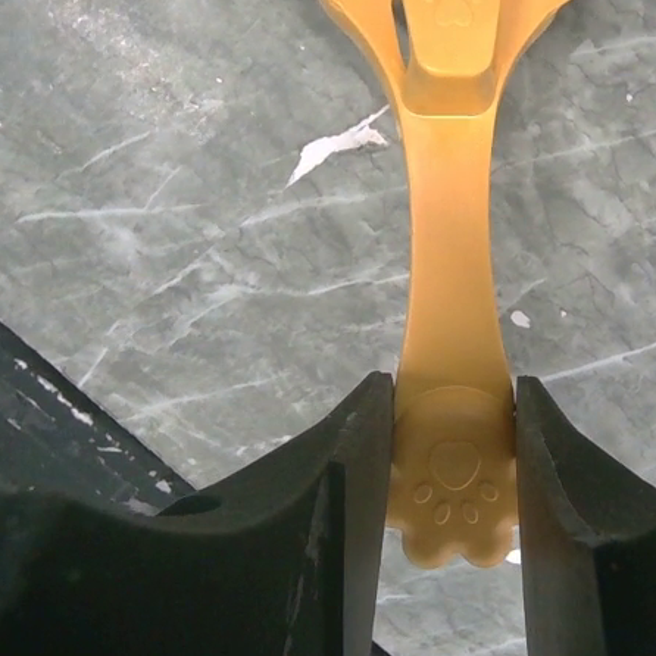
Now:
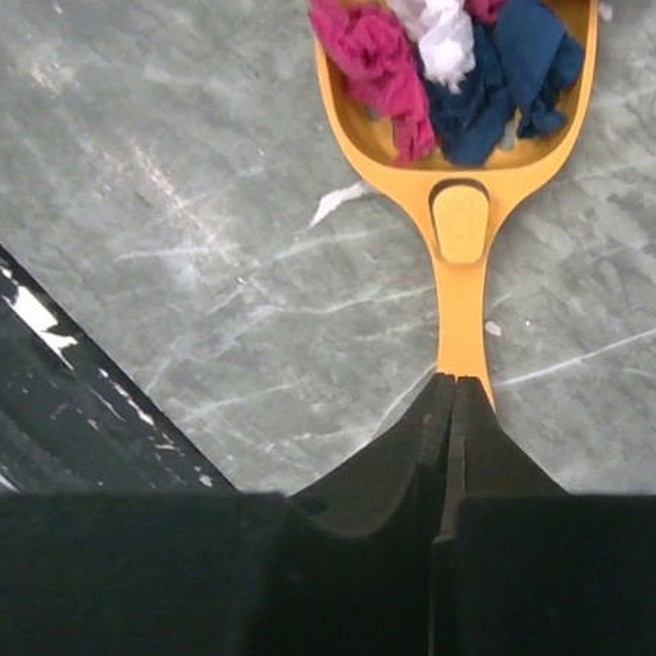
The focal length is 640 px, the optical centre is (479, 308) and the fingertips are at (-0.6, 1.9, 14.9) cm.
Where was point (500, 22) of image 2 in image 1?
out of view
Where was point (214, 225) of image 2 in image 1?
[155, 179]
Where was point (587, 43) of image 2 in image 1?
out of view
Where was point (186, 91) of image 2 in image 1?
out of view
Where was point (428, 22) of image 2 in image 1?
out of view
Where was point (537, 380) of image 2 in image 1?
[569, 379]
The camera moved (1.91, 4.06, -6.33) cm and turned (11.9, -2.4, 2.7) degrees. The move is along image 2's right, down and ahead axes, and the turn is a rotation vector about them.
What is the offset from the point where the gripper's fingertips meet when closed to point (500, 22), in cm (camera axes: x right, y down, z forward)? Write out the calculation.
In image 1: out of view, so can't triangulate
Depth ≈ 23.1 cm
Right of the camera = (x - centre x) × depth / focal length = (500 - 479) × 23.1 / 640 = 0.8 cm
Down from the camera = (y - centre y) × depth / focal length = (22 - 308) × 23.1 / 640 = -10.3 cm
Offset = (right, down, depth) - fingertips = (0.8, -10.3, 23.1) - (-0.6, 1.9, 14.9) = (1.4, -12.2, 8.2) cm
Would closing now pinch that exact spot? no
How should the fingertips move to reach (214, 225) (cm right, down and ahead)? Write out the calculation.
In image 1: (155, 179)
Lens distortion: small
With the camera's turn undone = (155, 179) rotated by (-11.9, 2.4, -2.7) degrees = (191, 329)
Disparity in y = 329 - 225 = 104 px
Pixels from centre = 329 - 308 = 21 px
Depth = (focal length × move down - pixels from centre × move ahead) / disparity = (640 × 4.06 - 21 × (-6.33)) / 104 = (2598.4 - (-132.93)) / 104 = 2731.33 / 104 = 26.3 cm
Right of the camera = (x - centre x) × depth / focal length = (214 - 479) × 26.3 / 640 = -10.9 cm
Down from the camera = (y - centre y) × depth / focal length = (225 - 308) × 26.3 / 640 = -3.4 cm
Offset = (right, down, depth) - fingertips = (-10.9, -3.4, 26.3) - (-0.6, 1.9, 14.9) = (-10.3, -5.3, 11.4) cm
Would closing now pinch that exact spot? no
